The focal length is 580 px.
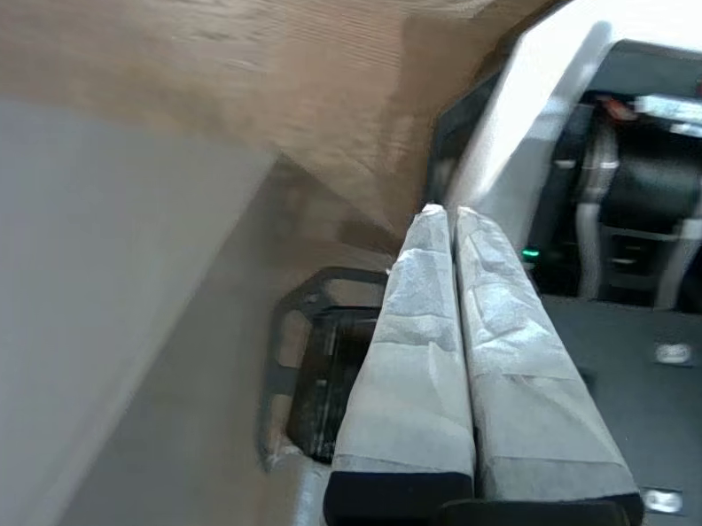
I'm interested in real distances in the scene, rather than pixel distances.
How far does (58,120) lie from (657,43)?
2.810 feet

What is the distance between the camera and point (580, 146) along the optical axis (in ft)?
2.30

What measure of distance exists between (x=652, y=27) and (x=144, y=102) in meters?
0.75

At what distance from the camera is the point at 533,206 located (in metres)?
0.72

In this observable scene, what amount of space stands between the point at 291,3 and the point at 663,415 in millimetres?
751

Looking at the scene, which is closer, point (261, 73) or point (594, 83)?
point (594, 83)

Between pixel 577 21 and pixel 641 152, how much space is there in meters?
0.20

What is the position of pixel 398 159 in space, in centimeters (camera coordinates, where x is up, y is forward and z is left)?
(17.2, 96.1, -8.1)

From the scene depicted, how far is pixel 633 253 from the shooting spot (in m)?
0.75

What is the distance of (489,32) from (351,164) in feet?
0.99

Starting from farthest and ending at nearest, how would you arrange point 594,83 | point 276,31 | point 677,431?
1. point 276,31
2. point 594,83
3. point 677,431

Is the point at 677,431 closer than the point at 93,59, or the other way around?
the point at 677,431

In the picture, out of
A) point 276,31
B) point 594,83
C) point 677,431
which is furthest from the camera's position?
point 276,31

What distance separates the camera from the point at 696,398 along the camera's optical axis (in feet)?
1.17

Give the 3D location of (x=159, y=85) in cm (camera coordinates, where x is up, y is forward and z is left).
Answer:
(28.2, 93.8, 30.0)

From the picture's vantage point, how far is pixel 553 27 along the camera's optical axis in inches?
23.99

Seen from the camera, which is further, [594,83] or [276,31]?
[276,31]

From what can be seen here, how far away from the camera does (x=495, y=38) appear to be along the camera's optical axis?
850 mm

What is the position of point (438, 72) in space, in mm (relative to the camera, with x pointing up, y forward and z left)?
(297, 885, -137)

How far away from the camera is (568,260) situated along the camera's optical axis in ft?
2.58

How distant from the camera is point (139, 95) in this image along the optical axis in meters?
0.95

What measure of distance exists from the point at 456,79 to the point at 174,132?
1.526ft

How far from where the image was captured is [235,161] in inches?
35.73
